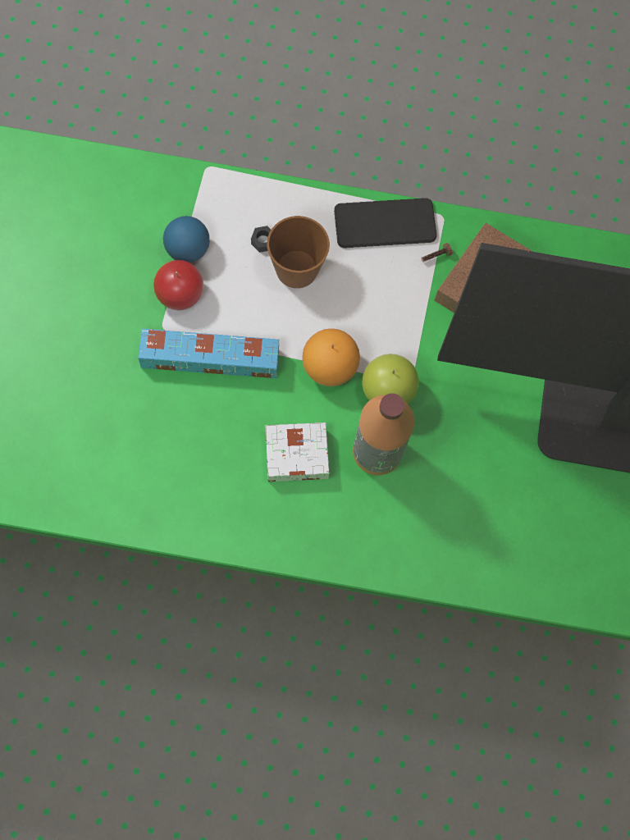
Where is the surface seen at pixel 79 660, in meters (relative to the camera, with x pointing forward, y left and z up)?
(2.256, 0.452, -0.463)

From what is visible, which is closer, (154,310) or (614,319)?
(614,319)

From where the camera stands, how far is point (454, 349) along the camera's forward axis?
5.029 ft

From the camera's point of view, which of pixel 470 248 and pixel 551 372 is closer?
pixel 551 372

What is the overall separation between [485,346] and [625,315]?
8.27 inches

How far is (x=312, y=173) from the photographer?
102.47 inches

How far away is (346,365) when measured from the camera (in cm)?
159.9

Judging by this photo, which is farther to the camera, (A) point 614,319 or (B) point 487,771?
(B) point 487,771

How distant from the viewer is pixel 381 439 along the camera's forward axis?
1478 millimetres

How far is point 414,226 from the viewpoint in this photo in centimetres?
172.9

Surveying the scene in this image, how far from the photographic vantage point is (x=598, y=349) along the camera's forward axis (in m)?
1.454

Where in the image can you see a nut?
(257, 235)

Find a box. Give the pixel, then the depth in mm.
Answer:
(208,353), 1621 mm

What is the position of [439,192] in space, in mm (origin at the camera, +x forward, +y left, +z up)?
(2601, -275, 504)

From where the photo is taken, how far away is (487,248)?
4.138 feet

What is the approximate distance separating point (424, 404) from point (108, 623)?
935 millimetres

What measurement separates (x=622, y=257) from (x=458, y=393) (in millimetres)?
331

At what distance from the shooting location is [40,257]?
1.700 m

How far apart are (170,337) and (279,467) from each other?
238 mm
